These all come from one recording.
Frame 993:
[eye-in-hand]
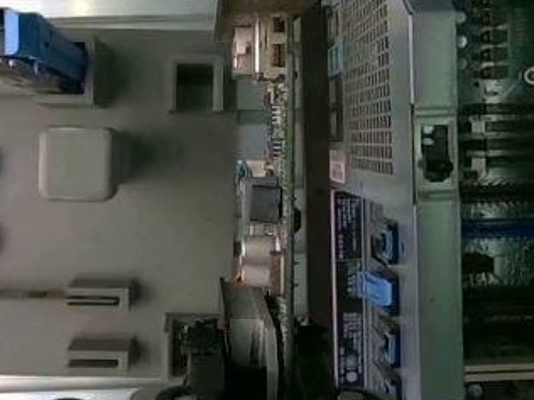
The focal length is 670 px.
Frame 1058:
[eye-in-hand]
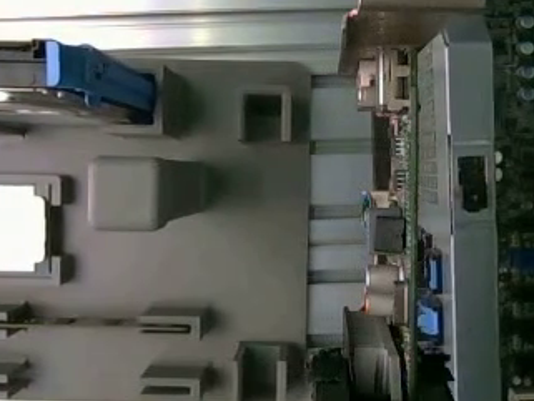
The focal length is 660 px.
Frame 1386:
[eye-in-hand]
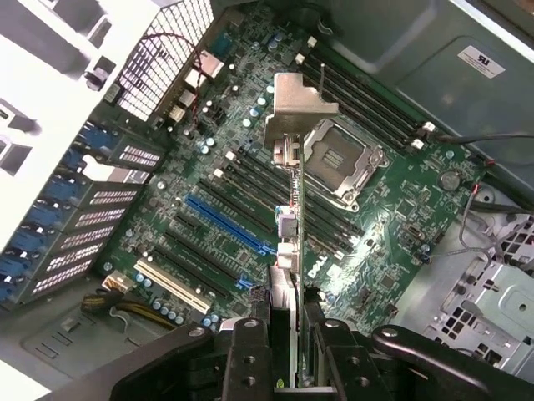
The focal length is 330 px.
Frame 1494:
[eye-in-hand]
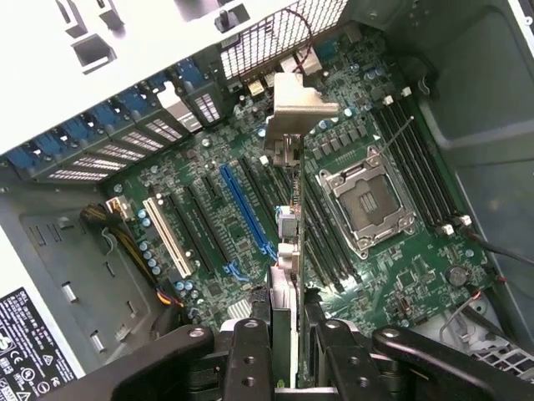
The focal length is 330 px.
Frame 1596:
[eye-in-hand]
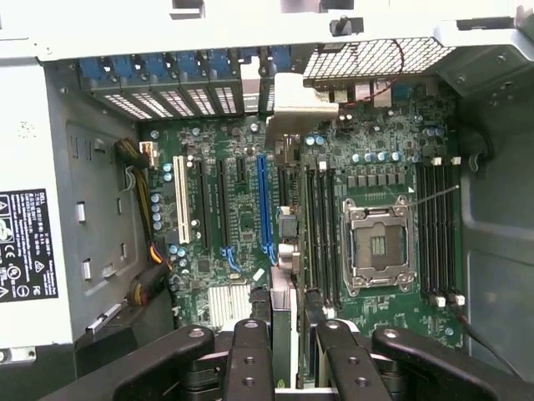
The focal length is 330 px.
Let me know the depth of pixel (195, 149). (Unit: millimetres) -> 332 millimeters
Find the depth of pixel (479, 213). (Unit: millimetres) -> 323 millimeters
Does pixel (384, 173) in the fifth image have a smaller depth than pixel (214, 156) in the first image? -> Yes
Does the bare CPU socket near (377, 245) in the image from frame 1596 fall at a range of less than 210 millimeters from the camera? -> No
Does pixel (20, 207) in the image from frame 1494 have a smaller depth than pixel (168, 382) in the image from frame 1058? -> Yes
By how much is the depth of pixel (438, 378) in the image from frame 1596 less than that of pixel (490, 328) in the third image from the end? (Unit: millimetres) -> 212 millimeters
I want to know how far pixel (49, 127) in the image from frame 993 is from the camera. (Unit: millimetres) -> 250 millimeters
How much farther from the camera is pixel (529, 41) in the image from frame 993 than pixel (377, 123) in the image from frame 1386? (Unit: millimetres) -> 55 millimeters
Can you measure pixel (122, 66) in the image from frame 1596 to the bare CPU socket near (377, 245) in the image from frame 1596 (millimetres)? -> 278 millimeters
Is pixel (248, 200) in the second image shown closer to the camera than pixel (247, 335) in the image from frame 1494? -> No
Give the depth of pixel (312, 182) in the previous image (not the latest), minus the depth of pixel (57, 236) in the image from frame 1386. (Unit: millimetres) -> 110 millimeters
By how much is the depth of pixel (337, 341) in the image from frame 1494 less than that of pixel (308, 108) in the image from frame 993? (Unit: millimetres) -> 282 millimeters
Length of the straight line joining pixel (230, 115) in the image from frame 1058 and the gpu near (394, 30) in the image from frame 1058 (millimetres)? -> 270 millimeters
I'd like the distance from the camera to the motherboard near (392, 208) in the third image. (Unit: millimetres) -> 340 millimeters
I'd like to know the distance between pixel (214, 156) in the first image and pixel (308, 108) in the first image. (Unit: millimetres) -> 62 millimeters
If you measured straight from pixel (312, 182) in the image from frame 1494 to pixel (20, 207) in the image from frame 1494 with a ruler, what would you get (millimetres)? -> 243 millimeters
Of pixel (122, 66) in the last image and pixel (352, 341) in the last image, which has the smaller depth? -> Pixel (352, 341) in the last image
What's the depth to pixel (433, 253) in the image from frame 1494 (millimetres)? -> 345 millimeters
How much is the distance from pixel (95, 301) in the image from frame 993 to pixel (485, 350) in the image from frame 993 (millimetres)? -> 228 millimeters
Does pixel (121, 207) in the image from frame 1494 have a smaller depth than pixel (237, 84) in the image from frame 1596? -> No
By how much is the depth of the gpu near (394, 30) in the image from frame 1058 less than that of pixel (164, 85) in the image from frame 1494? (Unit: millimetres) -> 91 millimeters
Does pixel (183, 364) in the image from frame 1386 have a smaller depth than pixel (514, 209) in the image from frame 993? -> Yes
